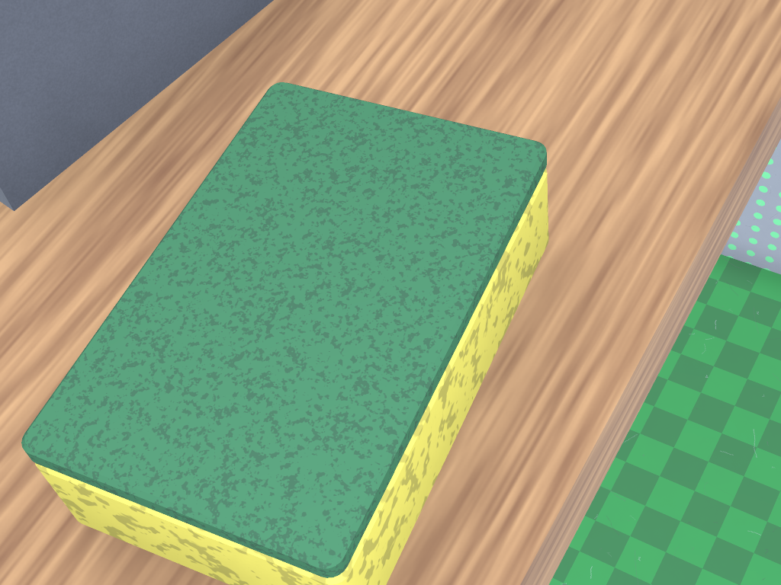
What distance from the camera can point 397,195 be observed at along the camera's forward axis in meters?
0.255

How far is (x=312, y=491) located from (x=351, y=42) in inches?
6.60

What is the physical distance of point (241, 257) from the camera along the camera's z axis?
9.82 inches

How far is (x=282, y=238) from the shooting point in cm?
25.1

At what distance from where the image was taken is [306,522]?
209 mm

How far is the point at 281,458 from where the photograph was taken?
21.8 centimetres

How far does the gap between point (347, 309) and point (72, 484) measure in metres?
0.065

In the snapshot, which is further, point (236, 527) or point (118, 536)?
point (118, 536)

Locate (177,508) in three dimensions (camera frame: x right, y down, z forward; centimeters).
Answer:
(-4.0, 4.0, 21.5)

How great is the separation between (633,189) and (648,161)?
0.010m

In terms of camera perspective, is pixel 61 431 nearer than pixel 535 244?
Yes

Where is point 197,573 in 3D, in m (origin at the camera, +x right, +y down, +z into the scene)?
(-0.040, 0.059, 0.243)

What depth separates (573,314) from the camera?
0.890 feet

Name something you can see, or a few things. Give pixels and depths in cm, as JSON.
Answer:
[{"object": "sponge", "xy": [301, 343], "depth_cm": 23.4}]

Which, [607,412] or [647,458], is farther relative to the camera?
[647,458]

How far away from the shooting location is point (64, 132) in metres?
0.315

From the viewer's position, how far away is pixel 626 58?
12.64 inches

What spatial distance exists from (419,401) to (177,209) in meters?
0.114
